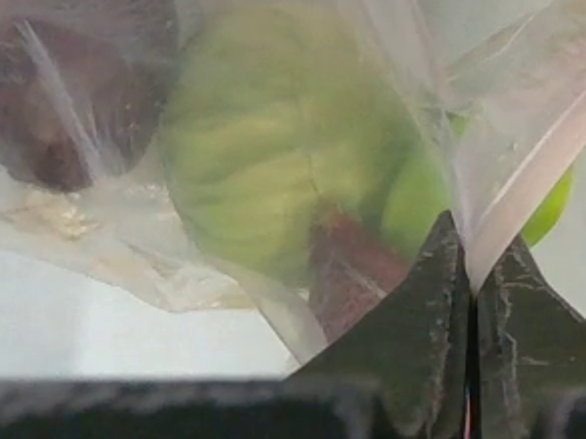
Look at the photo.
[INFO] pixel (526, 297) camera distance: 0.101 meters
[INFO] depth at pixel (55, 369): 0.365 meters
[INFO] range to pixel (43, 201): 0.336 meters
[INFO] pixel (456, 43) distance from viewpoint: 0.358 meters
